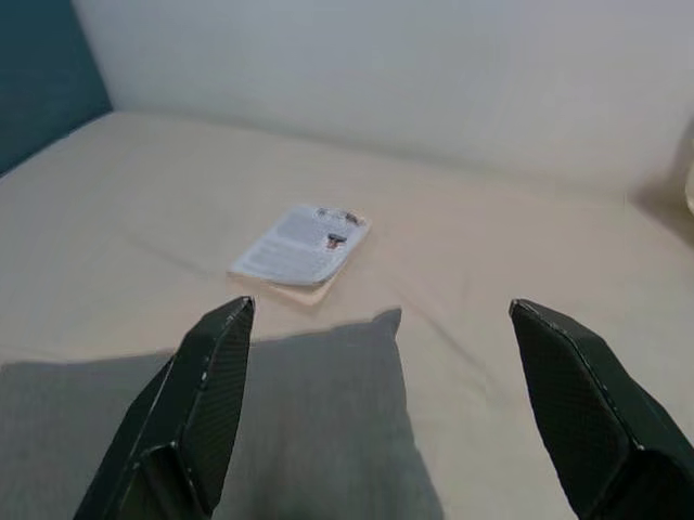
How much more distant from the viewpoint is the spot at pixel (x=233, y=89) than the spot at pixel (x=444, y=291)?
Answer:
About 0.290 m further away.
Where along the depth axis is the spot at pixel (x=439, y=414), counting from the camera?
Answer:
Approximately 0.465 m.
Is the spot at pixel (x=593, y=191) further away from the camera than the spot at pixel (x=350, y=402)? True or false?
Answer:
True
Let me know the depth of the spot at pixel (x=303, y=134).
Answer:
It's roughly 0.906 m from the lens.
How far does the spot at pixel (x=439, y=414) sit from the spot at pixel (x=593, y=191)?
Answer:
They're about 0.572 m apart.
